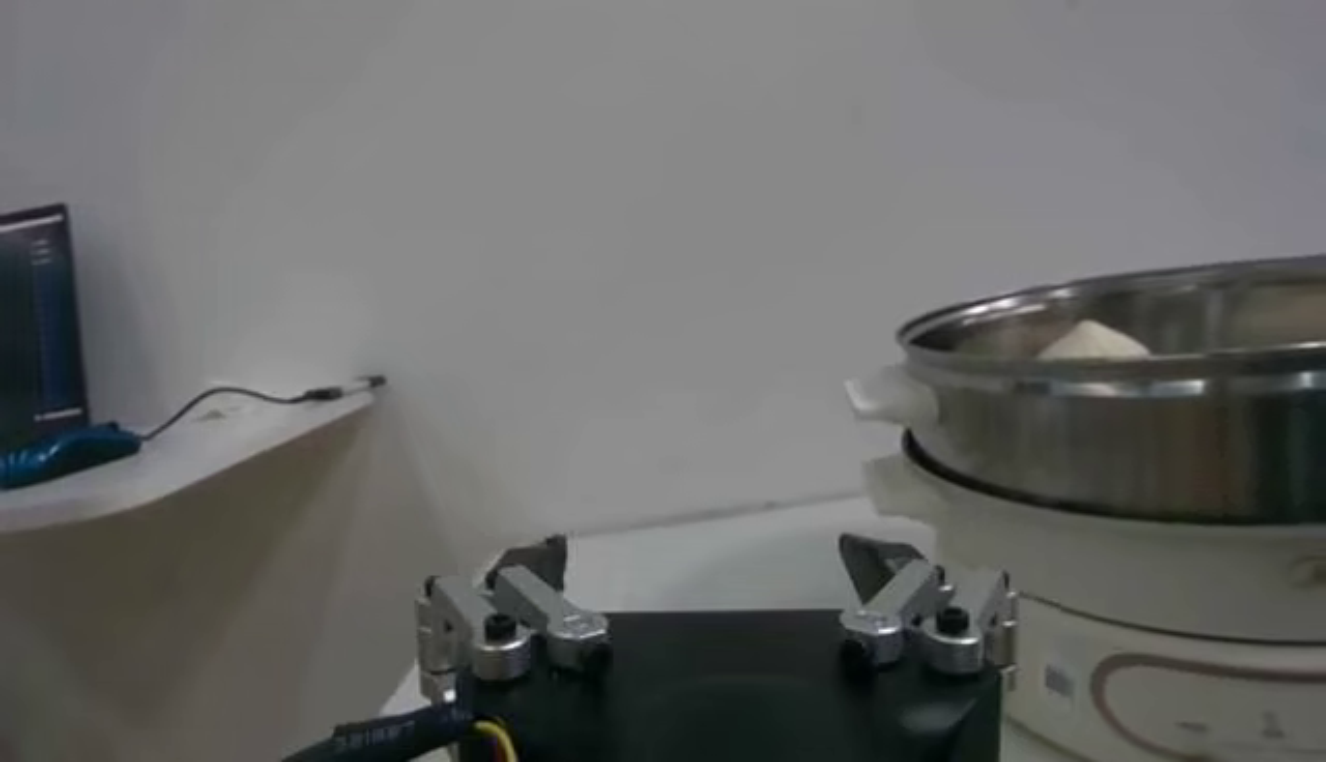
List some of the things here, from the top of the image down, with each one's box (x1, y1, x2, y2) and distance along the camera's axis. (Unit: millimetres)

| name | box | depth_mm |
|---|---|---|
| black monitor | [0, 205, 89, 449] | 742 |
| metal steamer pot | [847, 255, 1326, 524] | 268 |
| blue device | [0, 422, 141, 489] | 535 |
| white electric cooker | [866, 456, 1326, 762] | 305 |

